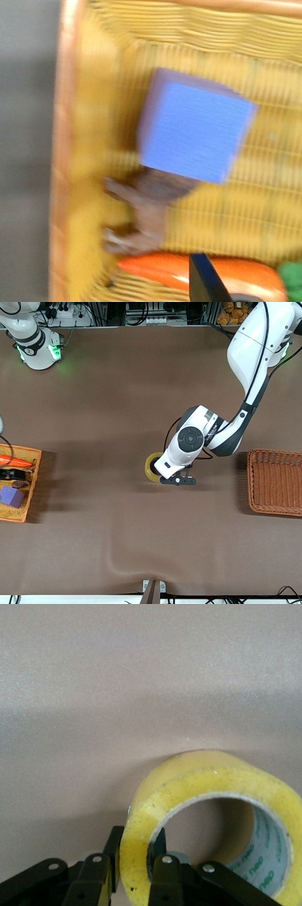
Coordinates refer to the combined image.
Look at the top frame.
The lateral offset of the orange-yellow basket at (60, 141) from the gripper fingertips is 2.4 centimeters left.
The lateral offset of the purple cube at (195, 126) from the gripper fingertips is 6.6 centimeters right.
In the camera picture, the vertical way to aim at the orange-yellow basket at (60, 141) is up.
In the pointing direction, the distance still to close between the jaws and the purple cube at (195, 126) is 7.0 centimeters.
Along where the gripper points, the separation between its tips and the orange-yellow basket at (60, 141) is 8.2 centimeters.
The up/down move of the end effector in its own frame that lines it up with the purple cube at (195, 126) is 5.7 centimeters up.
